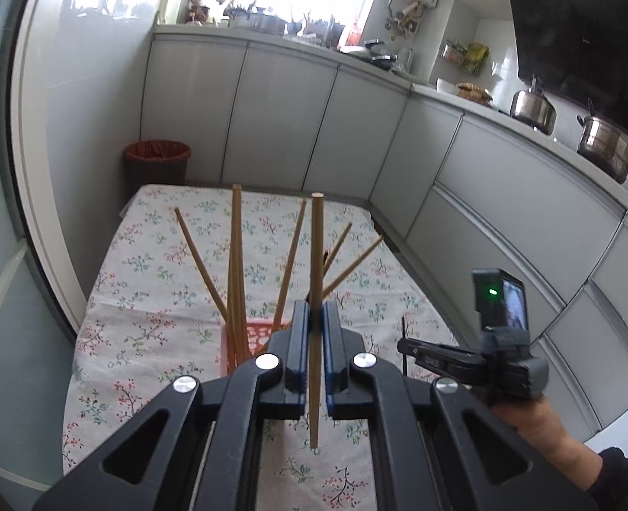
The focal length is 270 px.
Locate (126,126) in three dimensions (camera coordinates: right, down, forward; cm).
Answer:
(-66.6, -44.3, 68.0)

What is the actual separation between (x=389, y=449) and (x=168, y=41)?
1186mm

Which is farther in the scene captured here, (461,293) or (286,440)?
(461,293)

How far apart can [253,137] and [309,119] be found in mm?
260

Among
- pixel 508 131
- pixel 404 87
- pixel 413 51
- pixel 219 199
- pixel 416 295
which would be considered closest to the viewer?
pixel 416 295

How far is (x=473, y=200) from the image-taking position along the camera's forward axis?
824 millimetres

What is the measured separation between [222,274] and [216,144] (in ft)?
2.675

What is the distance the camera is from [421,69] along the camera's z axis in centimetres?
128.7

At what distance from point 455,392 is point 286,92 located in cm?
114.5

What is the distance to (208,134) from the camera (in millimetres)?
965

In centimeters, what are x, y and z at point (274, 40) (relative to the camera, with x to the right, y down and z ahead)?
(-15.5, -82.9, 77.7)

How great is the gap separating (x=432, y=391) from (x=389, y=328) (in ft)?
1.248

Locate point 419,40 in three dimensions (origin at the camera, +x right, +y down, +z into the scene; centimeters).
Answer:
(71.4, -143.1, 124.8)

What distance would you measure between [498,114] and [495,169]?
197mm

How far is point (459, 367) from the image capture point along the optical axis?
0.173 metres

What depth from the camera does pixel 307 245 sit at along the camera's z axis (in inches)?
21.42

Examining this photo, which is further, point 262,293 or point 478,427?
point 262,293

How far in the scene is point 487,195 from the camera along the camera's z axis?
763 millimetres

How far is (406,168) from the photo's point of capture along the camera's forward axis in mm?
1159

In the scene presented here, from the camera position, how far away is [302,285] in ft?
1.484

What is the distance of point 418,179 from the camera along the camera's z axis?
42.83 inches

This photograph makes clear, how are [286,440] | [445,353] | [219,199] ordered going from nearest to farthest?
[445,353] → [286,440] → [219,199]

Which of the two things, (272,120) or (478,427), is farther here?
(272,120)
